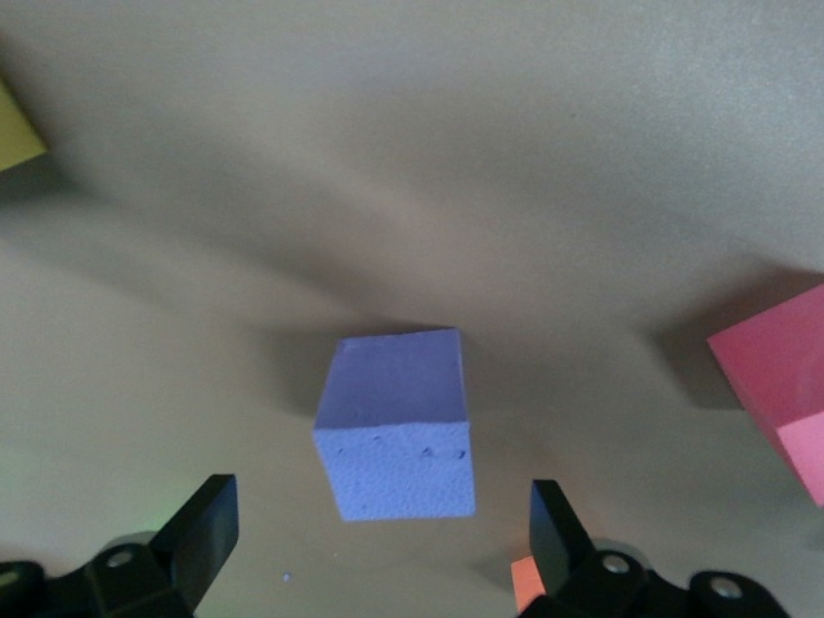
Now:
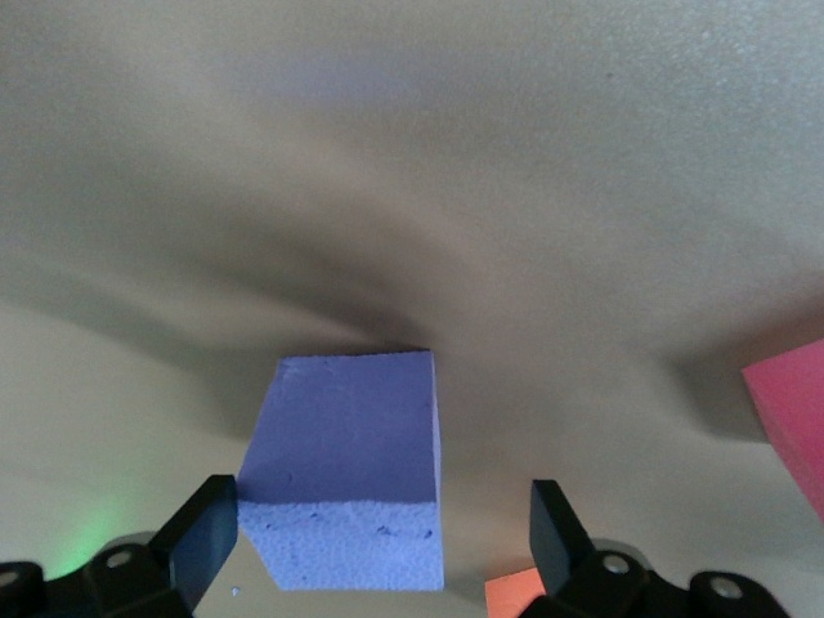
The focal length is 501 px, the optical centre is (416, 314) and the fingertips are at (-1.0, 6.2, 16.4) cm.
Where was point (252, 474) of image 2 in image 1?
[328, 411]
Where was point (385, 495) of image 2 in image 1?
[429, 417]
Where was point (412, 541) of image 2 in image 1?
[449, 462]
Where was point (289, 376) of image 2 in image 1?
[347, 350]
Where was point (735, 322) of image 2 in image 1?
[695, 297]
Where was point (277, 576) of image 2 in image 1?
[343, 505]
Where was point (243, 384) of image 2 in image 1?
[306, 362]
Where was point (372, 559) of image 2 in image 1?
[418, 483]
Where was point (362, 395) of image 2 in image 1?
[405, 359]
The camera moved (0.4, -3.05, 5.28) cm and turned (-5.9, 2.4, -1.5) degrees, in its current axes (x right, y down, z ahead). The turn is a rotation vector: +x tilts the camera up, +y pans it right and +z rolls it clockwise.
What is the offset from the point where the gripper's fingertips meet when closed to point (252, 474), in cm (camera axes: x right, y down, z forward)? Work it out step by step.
In image 1: (328, 411)
Lens distortion: small
Without the rotation = (328, 411) rotated by (5.9, -2.4, 1.5) degrees = (306, 356)
Disparity in y = 356 - 474 = -118 px
Pixels from centre = 356 - 314 = 42 px
Depth = (focal length * move down - pixels from centre * move ahead) / disparity = (501 * (-3.05) - 42 * 5.28) / (-118) = (-1528.05 - 221.76) / (-118) = -1749.81 / (-118) = 14.8 cm
Right of the camera = (x - centre x) * depth / focal length = (252 - 416) * 14.8 / 501 = -4.8 cm
Down from the camera = (y - centre y) * depth / focal length = (474 - 314) * 14.8 / 501 = 4.7 cm
Offset = (right, down, depth) - fingertips = (-4.8, 4.7, 14.8) - (-1.0, 6.2, 16.4) = (-3.8, -1.5, -1.6) cm
Between the fingers? maybe
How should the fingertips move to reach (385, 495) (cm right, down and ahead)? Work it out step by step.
In image 1: (429, 417)
Lens distortion: small
Without the rotation = (429, 417) rotated by (5.9, -2.4, 1.5) degrees = (406, 364)
Disparity in y = 364 - 495 = -131 px
Pixels from centre = 364 - 314 = 50 px
Depth = (focal length * move down - pixels from centre * move ahead) / disparity = (501 * (-3.05) - 50 * 5.28) / (-131) = (-1528.05 - 264) / (-131) = -1792.05 / (-131) = 13.7 cm
Right of the camera = (x - centre x) * depth / focal length = (385 - 416) * 13.7 / 501 = -0.8 cm
Down from the camera = (y - centre y) * depth / focal length = (495 - 314) * 13.7 / 501 = 4.9 cm
Offset = (right, down, depth) - fingertips = (-0.8, 4.9, 13.7) - (-1.0, 6.2, 16.4) = (0.2, -1.3, -2.7) cm
Between the fingers? maybe
